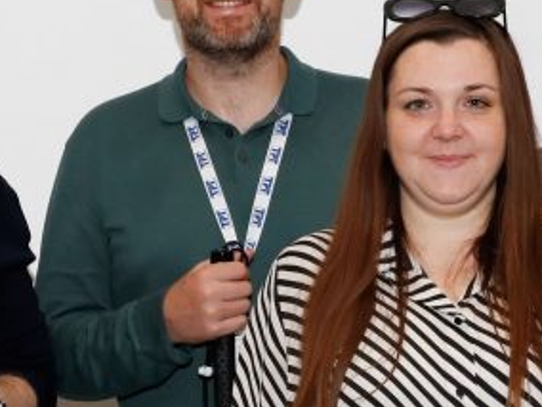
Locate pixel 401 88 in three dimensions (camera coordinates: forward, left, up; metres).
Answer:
(2.20, -0.17, 0.15)

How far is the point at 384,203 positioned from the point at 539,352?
288mm

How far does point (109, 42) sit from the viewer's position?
14.0ft

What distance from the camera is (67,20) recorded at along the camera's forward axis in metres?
4.26

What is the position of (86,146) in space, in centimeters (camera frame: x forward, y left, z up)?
(302, 33, 10)

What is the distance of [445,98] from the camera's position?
7.13 feet

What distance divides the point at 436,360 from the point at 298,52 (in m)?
2.32

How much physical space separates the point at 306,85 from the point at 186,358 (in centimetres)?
54

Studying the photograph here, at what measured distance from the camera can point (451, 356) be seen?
6.89 feet

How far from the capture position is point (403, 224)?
7.33 ft

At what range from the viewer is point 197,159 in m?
2.95

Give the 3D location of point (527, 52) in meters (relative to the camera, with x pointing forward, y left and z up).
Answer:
(4.41, -0.65, 0.38)

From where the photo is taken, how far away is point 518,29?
14.5 feet

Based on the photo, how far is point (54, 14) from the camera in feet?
14.0

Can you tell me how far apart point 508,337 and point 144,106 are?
1.13 meters

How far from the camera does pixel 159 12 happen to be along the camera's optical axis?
4285 millimetres

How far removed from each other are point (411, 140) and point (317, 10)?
2.20 m

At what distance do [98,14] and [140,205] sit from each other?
1.43m
